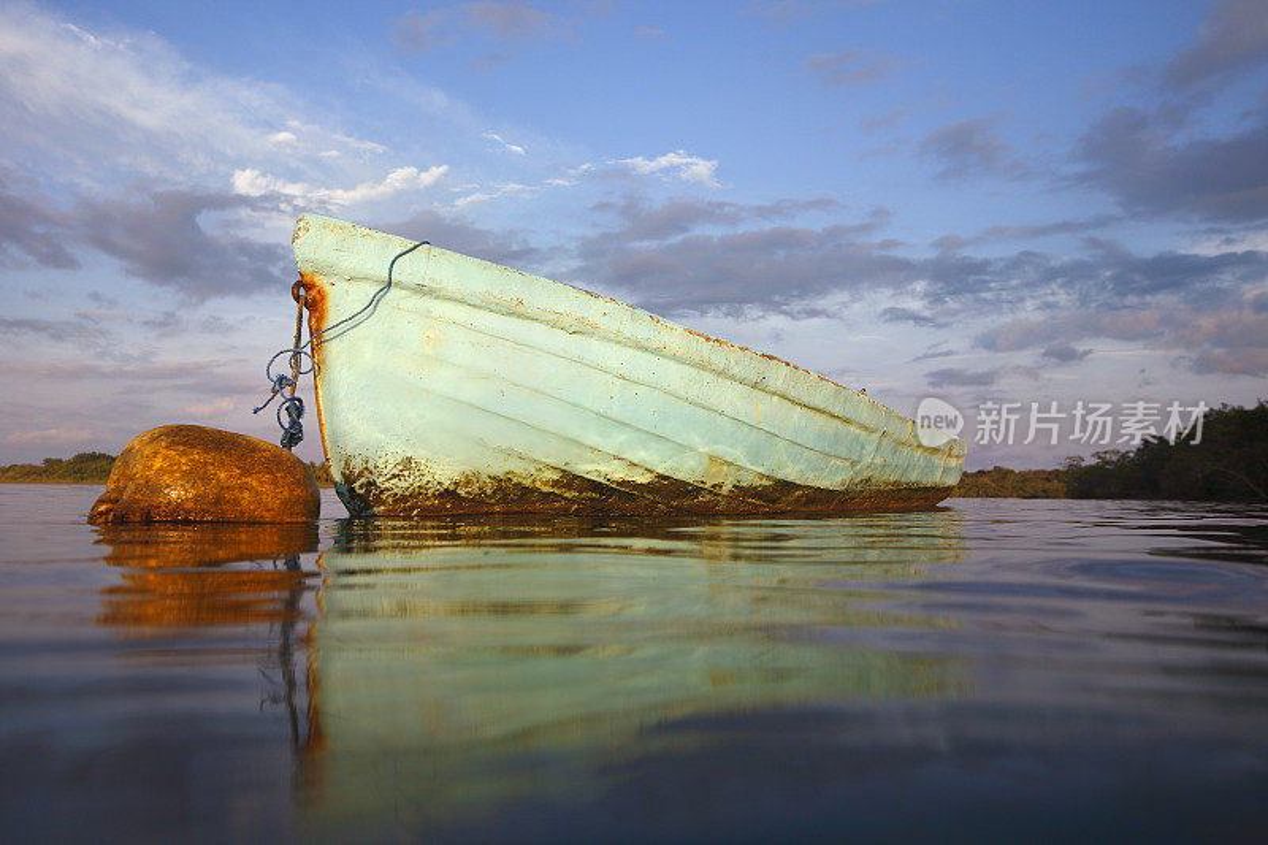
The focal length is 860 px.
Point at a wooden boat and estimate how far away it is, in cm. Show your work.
Location: (574, 400)
Edges: (317, 347), (954, 481)
Size in the image = sqrt((954 - 317)**2 + (481 - 347)**2) = 651 px
Real size ~ 250.6 cm
Depth = focal length * real size / size in the image = 860 * 250.6 / 651 = 331.1 cm
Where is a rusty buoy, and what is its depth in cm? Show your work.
Location: (206, 481)
Edges: (110, 479), (316, 482)
Size in the image = sqrt((316 - 110)**2 + (482 - 479)**2) = 206 px
Real size ~ 69.4 cm
Depth = focal length * real size / size in the image = 860 * 69.4 / 206 = 289.7 cm
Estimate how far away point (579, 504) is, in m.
3.588
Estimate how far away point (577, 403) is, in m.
3.273
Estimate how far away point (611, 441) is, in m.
3.378
